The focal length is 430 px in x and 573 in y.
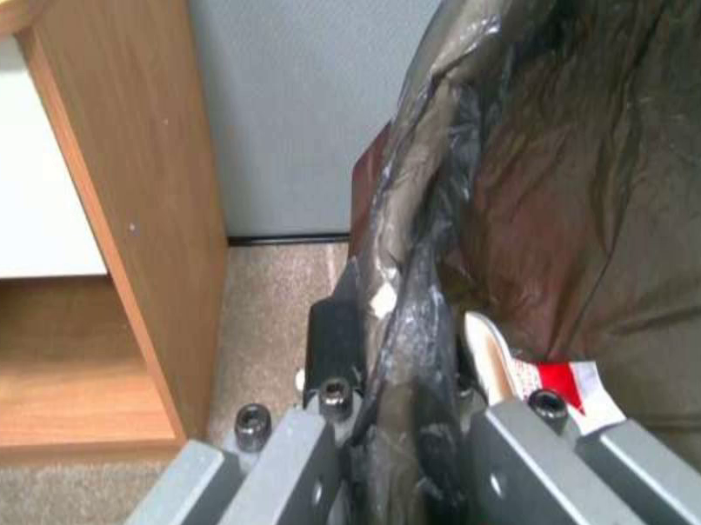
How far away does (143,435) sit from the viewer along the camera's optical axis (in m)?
0.508

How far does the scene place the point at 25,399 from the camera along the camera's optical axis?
0.522m

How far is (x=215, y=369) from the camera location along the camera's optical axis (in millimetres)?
626

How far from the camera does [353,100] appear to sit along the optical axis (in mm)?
608

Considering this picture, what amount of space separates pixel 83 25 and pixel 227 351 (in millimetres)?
416

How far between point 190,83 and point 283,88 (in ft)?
0.403

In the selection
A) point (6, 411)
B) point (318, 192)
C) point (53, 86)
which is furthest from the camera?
point (318, 192)

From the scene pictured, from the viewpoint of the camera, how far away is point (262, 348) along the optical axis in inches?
24.74

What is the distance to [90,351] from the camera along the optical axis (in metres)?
0.565

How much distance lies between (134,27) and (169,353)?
0.244 metres

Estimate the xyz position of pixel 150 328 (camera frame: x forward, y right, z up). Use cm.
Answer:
(39.7, -19.2, -4.7)

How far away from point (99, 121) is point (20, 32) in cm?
7.6

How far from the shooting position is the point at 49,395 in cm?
52.7

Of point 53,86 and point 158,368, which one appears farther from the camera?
point 158,368

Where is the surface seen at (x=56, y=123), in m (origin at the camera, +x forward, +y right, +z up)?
(0.270, -0.193, 0.068)

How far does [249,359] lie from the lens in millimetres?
619

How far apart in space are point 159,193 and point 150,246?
0.171ft

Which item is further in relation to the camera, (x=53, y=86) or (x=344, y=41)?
(x=344, y=41)

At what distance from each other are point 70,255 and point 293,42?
0.336 m

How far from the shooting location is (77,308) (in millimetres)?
604

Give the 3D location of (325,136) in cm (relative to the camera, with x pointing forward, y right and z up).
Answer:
(64.2, -3.8, 14.2)

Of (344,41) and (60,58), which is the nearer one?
(60,58)

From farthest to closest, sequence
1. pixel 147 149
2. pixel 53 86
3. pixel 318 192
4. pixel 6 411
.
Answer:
pixel 318 192, pixel 6 411, pixel 147 149, pixel 53 86
